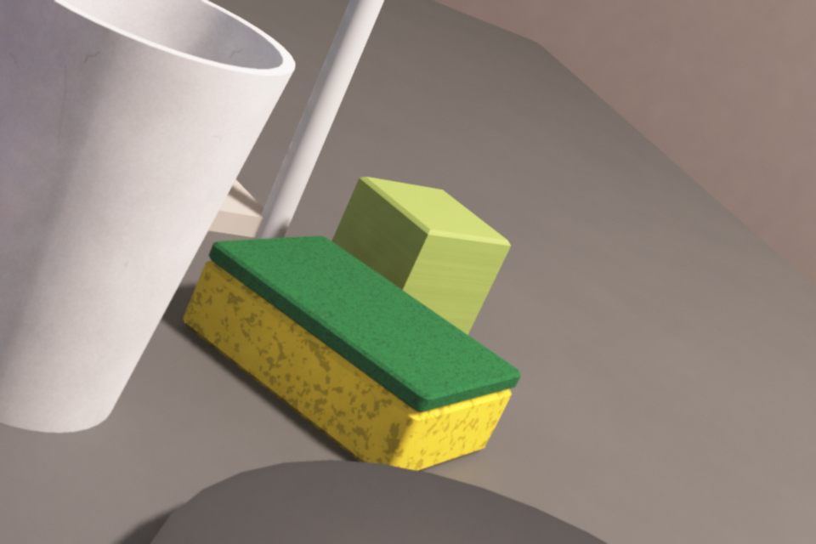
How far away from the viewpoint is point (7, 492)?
0.997ft

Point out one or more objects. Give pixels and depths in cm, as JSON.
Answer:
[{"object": "sponge", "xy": [349, 350], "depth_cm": 38.6}]

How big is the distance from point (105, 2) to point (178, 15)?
0.062 feet

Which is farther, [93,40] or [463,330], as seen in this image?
[463,330]

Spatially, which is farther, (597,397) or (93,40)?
(597,397)

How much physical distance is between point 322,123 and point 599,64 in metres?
3.110

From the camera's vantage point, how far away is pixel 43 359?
0.321 m

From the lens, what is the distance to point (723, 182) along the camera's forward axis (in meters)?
3.182

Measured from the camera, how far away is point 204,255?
482 mm

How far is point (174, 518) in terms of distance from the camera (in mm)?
293

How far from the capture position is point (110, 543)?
30.3 centimetres

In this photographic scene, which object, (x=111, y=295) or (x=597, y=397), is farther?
(x=597, y=397)

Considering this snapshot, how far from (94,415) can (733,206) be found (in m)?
2.944

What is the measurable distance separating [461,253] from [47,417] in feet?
0.634

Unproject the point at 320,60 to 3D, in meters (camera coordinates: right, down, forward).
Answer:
(-0.057, -0.137, 0.866)

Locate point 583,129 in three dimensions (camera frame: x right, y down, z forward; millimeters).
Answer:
(137, -111, 1039)

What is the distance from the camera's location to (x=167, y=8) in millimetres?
351

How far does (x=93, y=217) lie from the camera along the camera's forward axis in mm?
304
